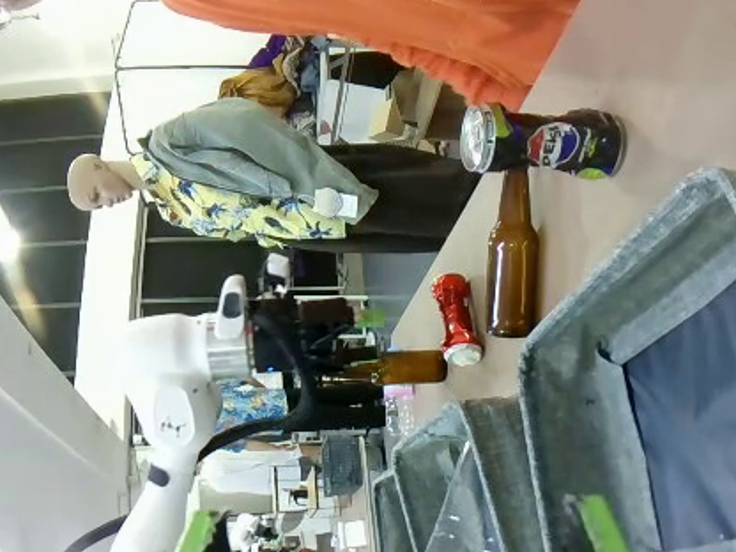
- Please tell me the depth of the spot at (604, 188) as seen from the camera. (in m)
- About 0.536 m.
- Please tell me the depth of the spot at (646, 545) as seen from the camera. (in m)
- About 0.439 m.
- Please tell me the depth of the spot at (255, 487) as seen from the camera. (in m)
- About 4.659 m.
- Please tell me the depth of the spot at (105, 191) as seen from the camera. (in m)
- About 1.720 m.
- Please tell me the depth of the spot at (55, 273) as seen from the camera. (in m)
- About 4.982 m.
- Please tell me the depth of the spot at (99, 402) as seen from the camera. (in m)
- About 5.185 m.
